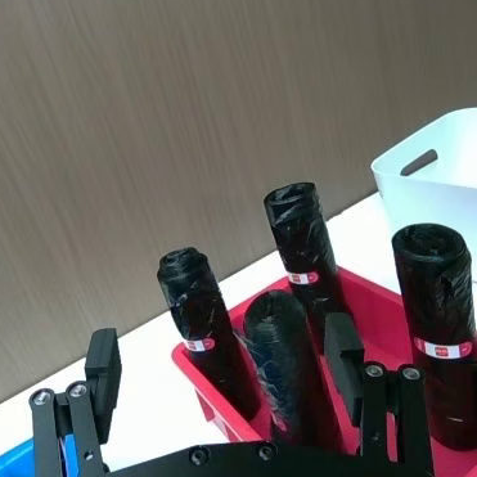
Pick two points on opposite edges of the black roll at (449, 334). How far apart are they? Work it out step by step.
Actual size ~ 4.0 cm
Opposite edges: (411, 343), (474, 329)
Size in the image = sqrt((474 - 411)**2 + (343 - 329)**2) = 65 px
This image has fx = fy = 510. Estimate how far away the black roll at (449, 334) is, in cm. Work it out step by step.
Distance from the camera = focal length * actual size / size in the image = 510 * 4.0 / 65 = 31.4 cm
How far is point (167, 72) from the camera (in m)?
0.570
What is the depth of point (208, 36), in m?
0.583
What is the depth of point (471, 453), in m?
0.349
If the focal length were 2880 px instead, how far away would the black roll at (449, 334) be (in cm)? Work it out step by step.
Distance from the camera = focal length * actual size / size in the image = 2880 * 4.0 / 65 = 177.2 cm
